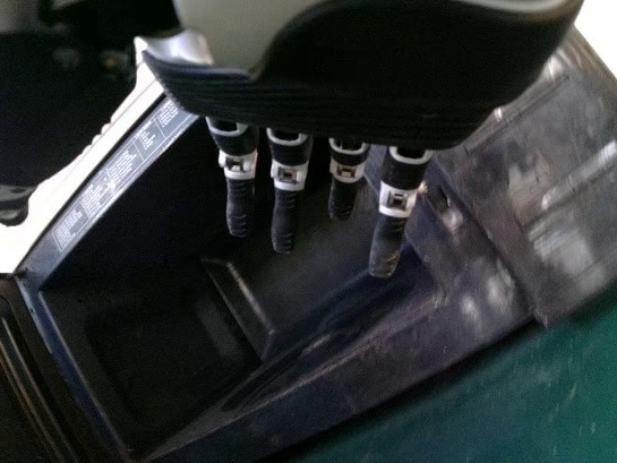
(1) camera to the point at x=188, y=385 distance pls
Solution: 16.2 inches
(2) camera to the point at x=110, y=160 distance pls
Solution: 10.8 inches
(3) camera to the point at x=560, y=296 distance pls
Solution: 6.4 inches
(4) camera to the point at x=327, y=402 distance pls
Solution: 9.4 inches
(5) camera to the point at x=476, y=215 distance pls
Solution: 6.9 inches
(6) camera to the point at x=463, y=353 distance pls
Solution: 8.3 inches
